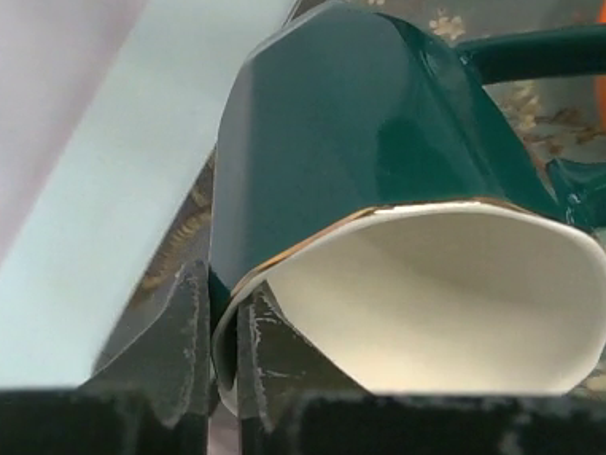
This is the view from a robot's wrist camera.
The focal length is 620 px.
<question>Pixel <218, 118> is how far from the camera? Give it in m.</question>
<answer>Looks like 0.495 metres.</answer>
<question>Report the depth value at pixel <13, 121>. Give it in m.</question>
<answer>About 0.521 metres from the camera.</answer>
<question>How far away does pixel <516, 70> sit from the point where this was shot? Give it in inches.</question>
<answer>The depth is 6.5 inches.</answer>
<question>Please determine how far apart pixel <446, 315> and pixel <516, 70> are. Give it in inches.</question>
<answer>Looks like 2.6 inches.</answer>
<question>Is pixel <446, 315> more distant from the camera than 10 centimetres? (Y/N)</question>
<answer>Y.</answer>
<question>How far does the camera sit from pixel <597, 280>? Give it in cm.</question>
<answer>Looks like 13.0 centimetres.</answer>
